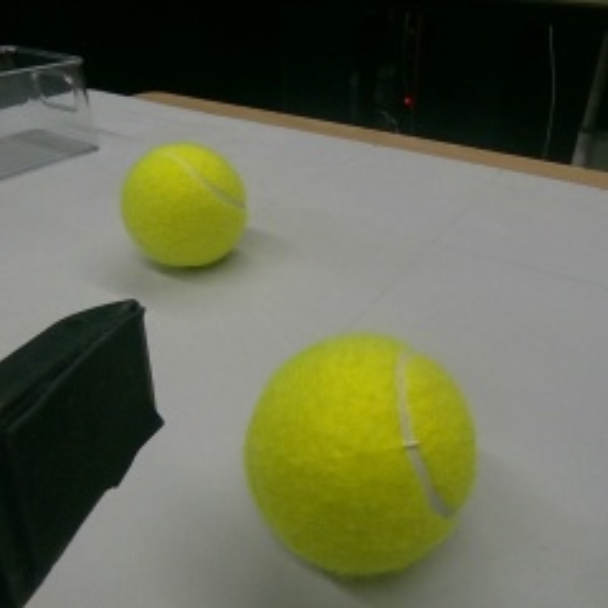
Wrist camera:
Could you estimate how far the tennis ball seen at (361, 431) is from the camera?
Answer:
0.131 metres
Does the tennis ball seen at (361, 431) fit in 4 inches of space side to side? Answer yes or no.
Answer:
Yes
